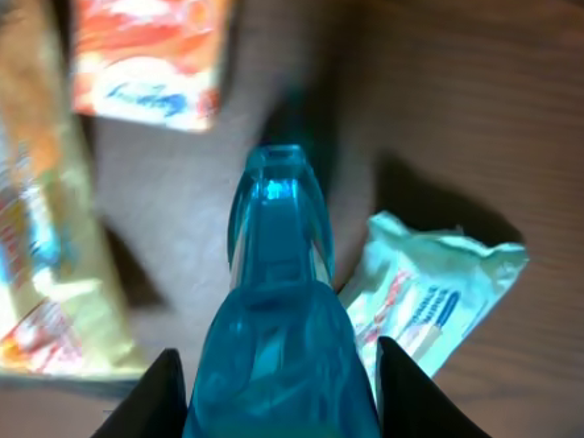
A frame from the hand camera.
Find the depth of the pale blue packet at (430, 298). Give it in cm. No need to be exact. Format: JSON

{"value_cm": 19}

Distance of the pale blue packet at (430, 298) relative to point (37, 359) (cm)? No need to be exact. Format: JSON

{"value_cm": 17}

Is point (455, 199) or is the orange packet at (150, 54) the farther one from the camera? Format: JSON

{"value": "point (455, 199)"}

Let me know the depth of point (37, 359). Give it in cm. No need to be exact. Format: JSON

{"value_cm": 18}

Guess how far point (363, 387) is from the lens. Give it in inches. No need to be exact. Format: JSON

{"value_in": 3}

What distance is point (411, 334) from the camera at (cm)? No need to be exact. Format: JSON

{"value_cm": 20}

